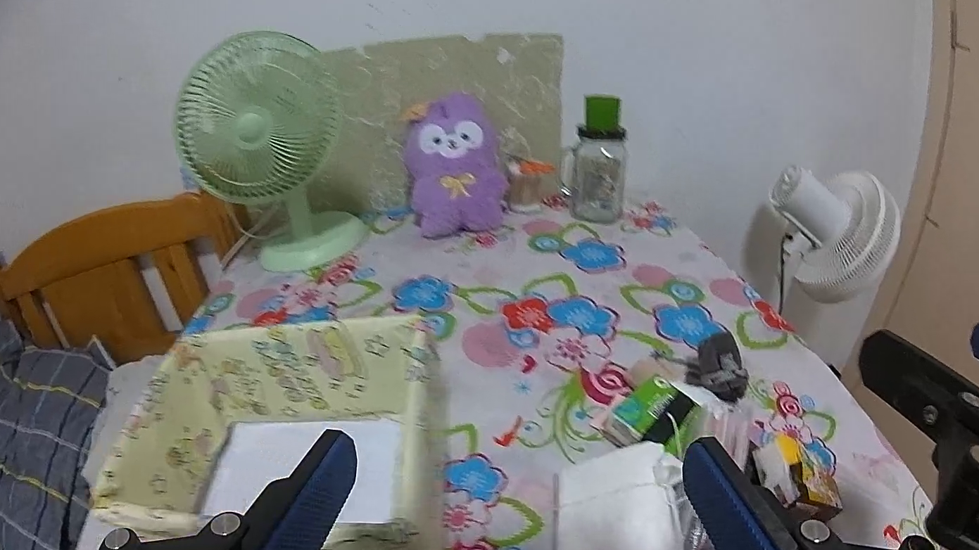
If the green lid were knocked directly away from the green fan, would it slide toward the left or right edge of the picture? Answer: Right
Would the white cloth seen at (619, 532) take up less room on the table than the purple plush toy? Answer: Yes
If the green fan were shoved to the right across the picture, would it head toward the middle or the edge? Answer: The middle
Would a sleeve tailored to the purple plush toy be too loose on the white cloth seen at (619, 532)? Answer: Yes
